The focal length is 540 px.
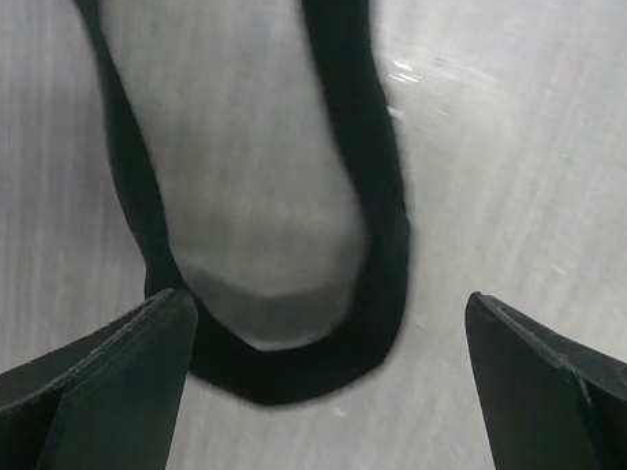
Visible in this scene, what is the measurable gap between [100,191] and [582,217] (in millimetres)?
159

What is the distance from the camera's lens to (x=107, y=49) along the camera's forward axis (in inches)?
5.89

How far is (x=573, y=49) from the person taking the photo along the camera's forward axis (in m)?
0.159

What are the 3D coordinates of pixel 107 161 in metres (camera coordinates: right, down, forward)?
(-0.061, -0.022, 0.161)

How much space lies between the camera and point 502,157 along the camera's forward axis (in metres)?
0.171

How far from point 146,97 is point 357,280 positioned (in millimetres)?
87

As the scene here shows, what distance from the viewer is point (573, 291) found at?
19.3cm

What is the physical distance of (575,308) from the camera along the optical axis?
195 mm

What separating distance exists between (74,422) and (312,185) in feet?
0.339

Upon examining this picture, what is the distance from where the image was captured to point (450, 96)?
16.2 cm

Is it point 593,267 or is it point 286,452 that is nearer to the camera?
point 593,267

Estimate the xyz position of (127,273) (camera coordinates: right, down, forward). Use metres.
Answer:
(-0.060, 0.013, 0.175)

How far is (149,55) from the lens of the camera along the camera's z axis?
151mm

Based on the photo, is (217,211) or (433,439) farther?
(433,439)

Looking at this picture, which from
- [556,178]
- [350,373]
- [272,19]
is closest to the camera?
[272,19]

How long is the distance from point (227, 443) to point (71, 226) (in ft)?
0.325

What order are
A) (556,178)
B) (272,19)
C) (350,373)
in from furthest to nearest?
(350,373) > (556,178) > (272,19)

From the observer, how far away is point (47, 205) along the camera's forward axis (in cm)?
16.5

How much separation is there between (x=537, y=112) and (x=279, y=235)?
3.58 inches

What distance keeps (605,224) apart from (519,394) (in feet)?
0.352

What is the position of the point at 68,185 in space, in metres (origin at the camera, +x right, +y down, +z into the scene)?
(-0.073, -0.015, 0.163)

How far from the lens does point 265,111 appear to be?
15.9 cm

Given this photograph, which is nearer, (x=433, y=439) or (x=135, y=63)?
(x=135, y=63)
